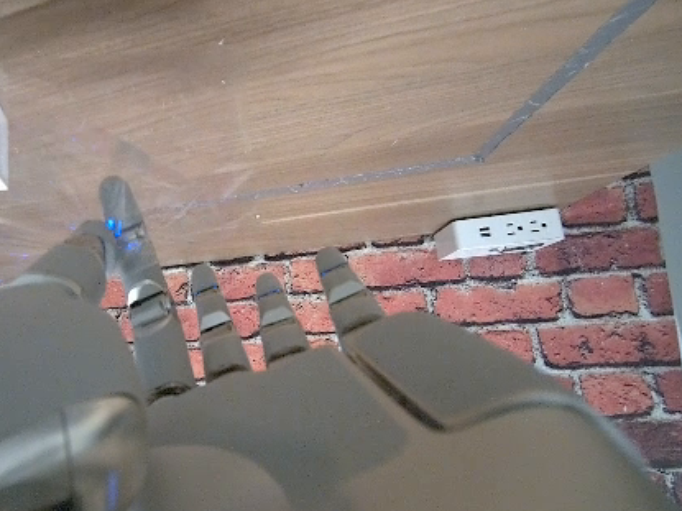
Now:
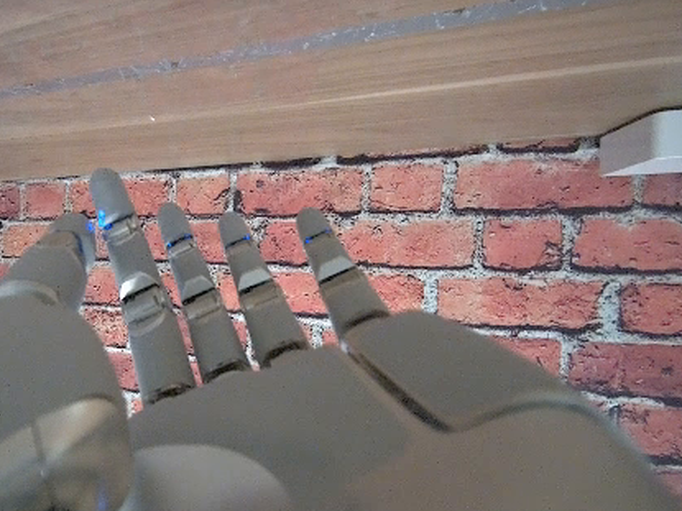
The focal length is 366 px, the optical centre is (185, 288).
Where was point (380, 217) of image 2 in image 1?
[300, 297]
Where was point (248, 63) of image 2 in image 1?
[188, 210]
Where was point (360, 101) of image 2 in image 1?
[266, 224]
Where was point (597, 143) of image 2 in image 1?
[433, 238]
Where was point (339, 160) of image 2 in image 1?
[266, 257]
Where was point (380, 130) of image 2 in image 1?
[287, 238]
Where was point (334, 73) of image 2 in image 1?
[243, 212]
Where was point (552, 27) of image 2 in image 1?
[356, 188]
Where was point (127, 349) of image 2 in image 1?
hidden
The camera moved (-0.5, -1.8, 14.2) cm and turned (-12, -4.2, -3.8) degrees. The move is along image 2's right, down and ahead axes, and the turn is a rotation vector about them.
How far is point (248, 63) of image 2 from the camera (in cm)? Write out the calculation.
Match in image 1: (188, 210)
Lens distortion: small, but non-square pixels can throw off triangulation
Depth by eye ≈ 29.8 cm
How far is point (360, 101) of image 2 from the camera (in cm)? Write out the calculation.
Match in image 1: (266, 224)
Lens distortion: small, but non-square pixels can throw off triangulation
Depth by eye ≈ 36.0 cm
